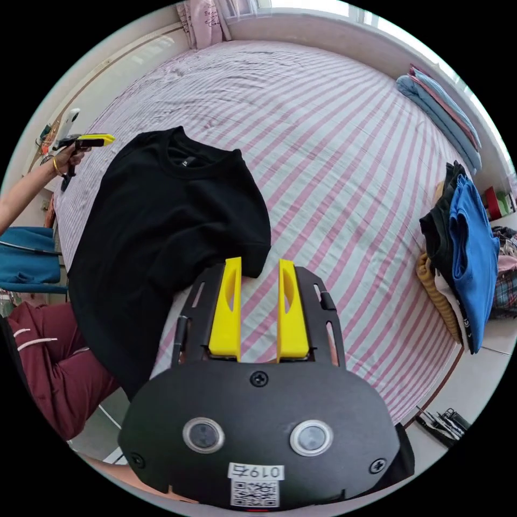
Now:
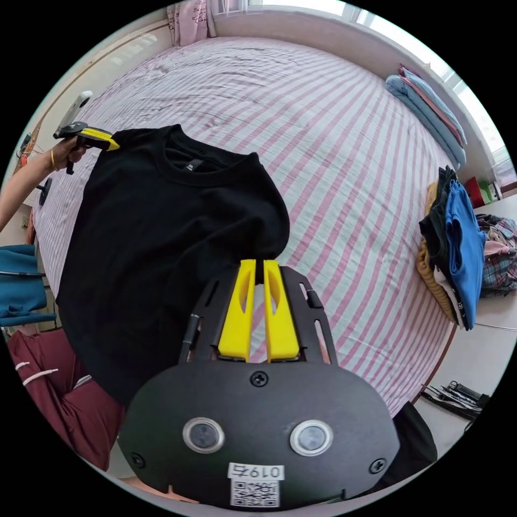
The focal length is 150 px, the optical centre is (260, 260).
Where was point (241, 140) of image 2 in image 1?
[231, 138]
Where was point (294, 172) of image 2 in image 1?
[277, 165]
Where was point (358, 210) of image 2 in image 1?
[344, 202]
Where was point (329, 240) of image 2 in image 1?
[304, 230]
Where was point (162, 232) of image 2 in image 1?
[156, 218]
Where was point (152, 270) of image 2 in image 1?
[145, 249]
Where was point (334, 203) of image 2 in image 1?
[315, 194]
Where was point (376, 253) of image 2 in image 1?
[363, 250]
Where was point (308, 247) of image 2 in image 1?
[280, 236]
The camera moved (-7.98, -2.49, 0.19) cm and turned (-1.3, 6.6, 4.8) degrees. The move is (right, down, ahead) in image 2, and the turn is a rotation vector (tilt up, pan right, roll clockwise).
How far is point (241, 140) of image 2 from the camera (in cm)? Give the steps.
In image 1: (231, 138)
Lens distortion: too large to triangulate
Depth: about 25.2 cm
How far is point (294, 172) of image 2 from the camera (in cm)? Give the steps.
In image 1: (277, 165)
Lens distortion: too large to triangulate
Depth: about 25.5 cm
